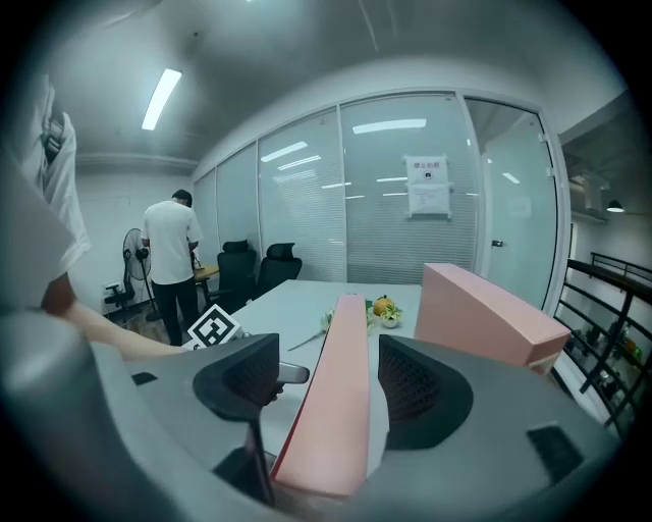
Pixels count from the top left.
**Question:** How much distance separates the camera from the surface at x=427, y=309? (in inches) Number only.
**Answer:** 9.4

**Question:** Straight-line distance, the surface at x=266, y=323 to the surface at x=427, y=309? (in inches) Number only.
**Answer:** 24.4

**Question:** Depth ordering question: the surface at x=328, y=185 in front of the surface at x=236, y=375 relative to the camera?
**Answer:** No.

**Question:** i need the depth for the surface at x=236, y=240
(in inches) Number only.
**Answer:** 82.9

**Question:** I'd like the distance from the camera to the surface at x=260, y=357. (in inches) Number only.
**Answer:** 2.8

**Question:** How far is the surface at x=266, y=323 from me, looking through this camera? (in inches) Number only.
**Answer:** 24.8

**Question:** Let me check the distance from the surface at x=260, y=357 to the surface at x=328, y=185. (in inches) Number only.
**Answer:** 58.4

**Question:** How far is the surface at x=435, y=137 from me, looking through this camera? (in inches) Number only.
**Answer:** 34.0

